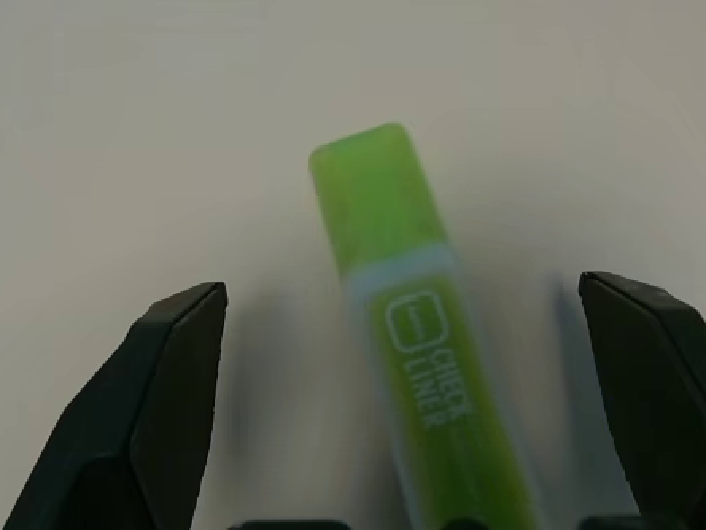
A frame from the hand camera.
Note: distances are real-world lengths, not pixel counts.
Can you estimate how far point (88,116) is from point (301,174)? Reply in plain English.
distance from point (301,174) to point (88,116) is roughly 75 mm
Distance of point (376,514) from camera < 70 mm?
no
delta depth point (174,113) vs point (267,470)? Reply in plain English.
With point (267,470) set to zero depth, point (174,113) sits at 44 mm.
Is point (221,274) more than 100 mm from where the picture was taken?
yes
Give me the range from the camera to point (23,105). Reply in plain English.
Point (23,105) sits 204 mm from the camera.
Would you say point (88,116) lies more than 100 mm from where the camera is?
yes
